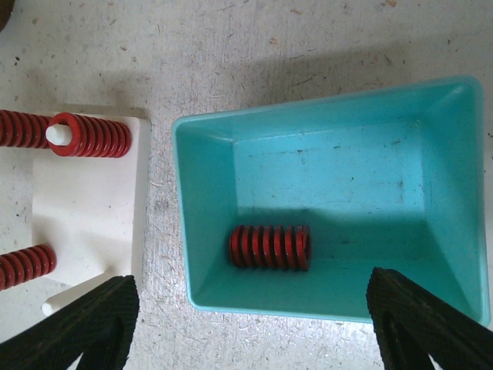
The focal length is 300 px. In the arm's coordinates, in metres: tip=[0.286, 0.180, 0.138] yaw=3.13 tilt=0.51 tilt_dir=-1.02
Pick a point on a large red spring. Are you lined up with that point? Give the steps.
Large red spring: pixel (259, 246)
Where the gripper would land: (296, 227)
Error right in the picture ≈ -0.024 m
Error up in the picture ≈ -0.012 m
Picture right, in the arm's axes = (cos(yaw), sin(yaw)) = (cos(3.13), sin(3.13)) = (-1.000, 0.012)
Picture up, in the arm's axes = (-sin(yaw), cos(yaw)) = (-0.012, -1.000)
Move = error right × picture right + error up × picture up = -0.024 × (-1.000, 0.012) + (-0.012) × (-0.012, -1.000) = (0.024, 0.012) m
Target = tip + move = (0.286, 0.180) + (0.024, 0.012) = (0.310, 0.192) m
Distance to move = √(0.024² + 0.012²) = 0.027 m
Lined up (within 0.02 m)? 0.027 ≥ 0.02, so no
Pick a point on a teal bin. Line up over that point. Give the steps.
Teal bin: pixel (377, 169)
Where the gripper would land: (296, 227)
Error right in the picture ≈ 0.052 m
Error up in the picture ≈ 0.038 m
Picture right, in the arm's axes = (cos(yaw), sin(yaw)) = (cos(3.13), sin(3.13)) = (-1.000, 0.012)
Picture up, in the arm's axes = (-sin(yaw), cos(yaw)) = (-0.012, -1.000)
Move = error right × picture right + error up × picture up = 0.052 × (-1.000, 0.012) + 0.038 × (-0.012, -1.000) = (-0.052, -0.037) m
Target = tip + move = (0.286, 0.180) + (-0.052, -0.037) = (0.234, 0.143) m
Distance to move = √((-0.052)² + (-0.037)²) = 0.064 m
Already lined up (within 0.02 m)? 0.064 ≥ 0.02, so no
